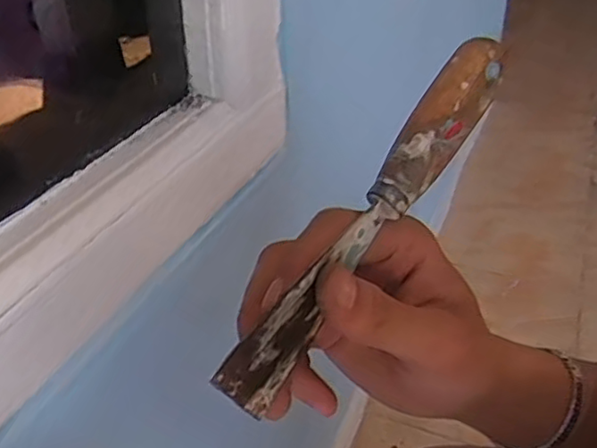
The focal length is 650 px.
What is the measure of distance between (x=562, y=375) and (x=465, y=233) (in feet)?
3.329

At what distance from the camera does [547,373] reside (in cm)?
33.1

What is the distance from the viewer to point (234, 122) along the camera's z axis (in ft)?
1.104

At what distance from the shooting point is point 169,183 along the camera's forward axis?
0.290m

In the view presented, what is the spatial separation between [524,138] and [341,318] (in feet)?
5.108

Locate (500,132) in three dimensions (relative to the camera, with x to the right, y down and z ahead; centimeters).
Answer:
(51.3, -23.3, 167.0)

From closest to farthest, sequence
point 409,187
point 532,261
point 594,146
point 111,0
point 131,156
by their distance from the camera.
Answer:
point 409,187
point 131,156
point 111,0
point 532,261
point 594,146

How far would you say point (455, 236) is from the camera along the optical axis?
1.320 m

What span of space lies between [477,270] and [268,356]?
1093 millimetres

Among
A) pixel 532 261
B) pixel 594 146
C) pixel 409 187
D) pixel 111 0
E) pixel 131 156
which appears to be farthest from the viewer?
pixel 594 146

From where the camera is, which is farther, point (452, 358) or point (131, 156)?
point (131, 156)

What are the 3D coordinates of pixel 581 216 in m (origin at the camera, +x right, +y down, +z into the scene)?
(0.605, -0.016, 1.411)

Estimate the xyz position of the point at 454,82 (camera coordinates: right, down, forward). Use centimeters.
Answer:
(6.0, -5.5, 25.2)

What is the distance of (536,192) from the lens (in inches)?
58.05

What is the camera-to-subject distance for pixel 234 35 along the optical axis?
323mm

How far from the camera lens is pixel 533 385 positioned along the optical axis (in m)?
0.320

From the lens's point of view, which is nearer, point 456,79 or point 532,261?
point 456,79

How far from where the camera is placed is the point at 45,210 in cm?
25.0

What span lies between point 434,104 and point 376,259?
0.064 metres

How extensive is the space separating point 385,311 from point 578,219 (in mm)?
1293

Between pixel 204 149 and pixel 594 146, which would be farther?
pixel 594 146

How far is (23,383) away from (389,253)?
14.4cm

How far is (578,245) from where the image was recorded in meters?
1.336
